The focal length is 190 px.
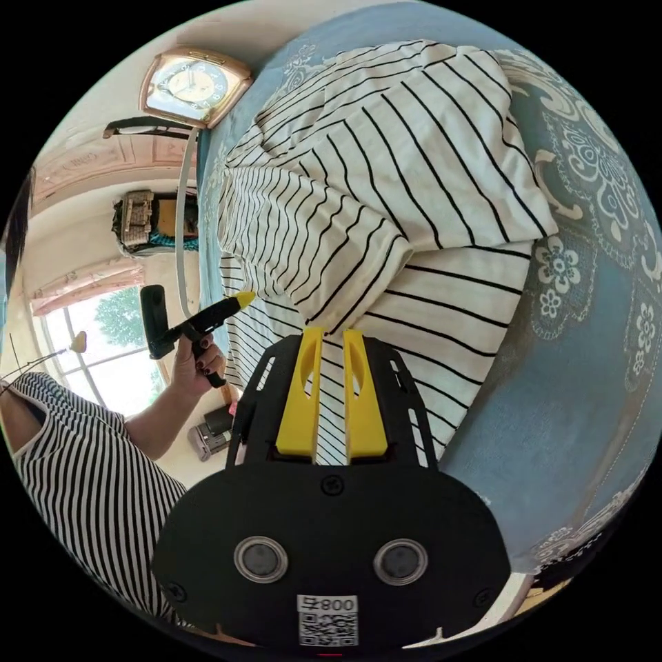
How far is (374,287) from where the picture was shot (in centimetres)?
15.4

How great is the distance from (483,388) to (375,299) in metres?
0.114

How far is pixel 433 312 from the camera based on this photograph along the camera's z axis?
0.134m

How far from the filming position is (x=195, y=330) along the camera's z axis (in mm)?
238

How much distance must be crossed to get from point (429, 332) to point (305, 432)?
118 millimetres

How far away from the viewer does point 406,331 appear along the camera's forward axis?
0.153 m

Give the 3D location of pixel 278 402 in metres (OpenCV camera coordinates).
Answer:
(-0.023, 0.026, 0.073)

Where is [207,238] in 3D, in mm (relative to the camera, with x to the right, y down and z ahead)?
(-393, -306, 476)

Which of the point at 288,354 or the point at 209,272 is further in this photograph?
the point at 209,272

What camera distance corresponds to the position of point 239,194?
11.20 inches

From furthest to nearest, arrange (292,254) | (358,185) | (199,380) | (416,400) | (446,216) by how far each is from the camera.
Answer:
(199,380), (292,254), (358,185), (446,216), (416,400)

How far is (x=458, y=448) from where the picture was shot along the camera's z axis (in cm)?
14.0

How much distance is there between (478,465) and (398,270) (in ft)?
0.628

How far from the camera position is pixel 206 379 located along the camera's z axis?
280 mm

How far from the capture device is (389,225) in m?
0.130

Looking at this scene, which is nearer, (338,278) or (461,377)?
(461,377)

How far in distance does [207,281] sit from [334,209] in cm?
56.5

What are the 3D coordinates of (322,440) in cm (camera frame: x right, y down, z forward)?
(-2.0, 16.1, 27.8)

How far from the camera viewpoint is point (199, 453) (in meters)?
2.322

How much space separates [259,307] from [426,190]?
0.300 metres

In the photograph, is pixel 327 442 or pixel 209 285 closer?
pixel 327 442

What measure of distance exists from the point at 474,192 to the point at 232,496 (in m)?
0.186

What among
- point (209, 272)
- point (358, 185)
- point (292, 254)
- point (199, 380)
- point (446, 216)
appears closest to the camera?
point (446, 216)
